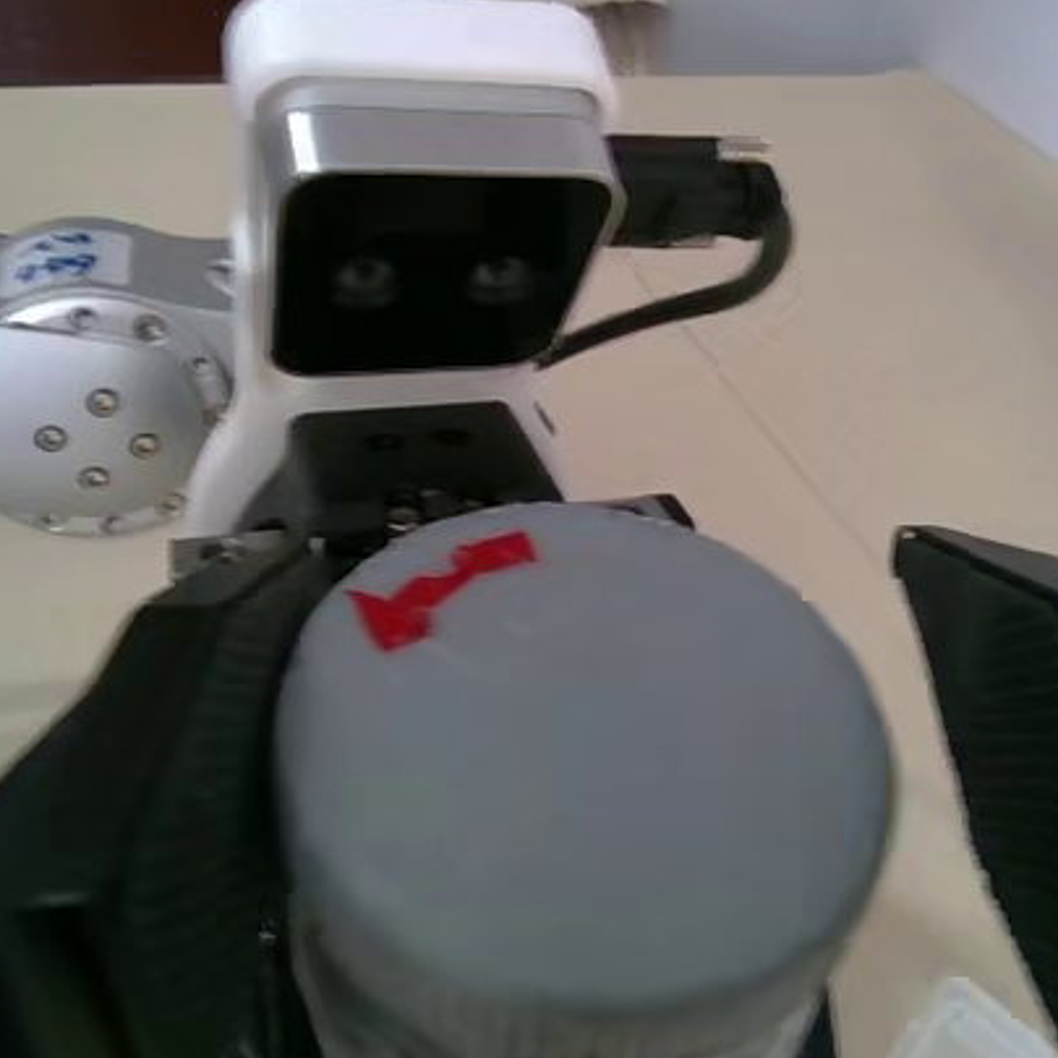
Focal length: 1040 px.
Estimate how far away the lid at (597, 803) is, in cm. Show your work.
Physical size ≈ 4.4 cm
Edge pixels: (278, 803), (892, 803)
Apparent size = 892 − 278 = 614 px
Depth = focal length × physical size ÷ apparent size = 1040 × 4.4 ÷ 614 = 7.5 cm
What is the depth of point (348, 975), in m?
0.069
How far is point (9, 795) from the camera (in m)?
0.061
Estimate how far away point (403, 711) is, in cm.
7.5
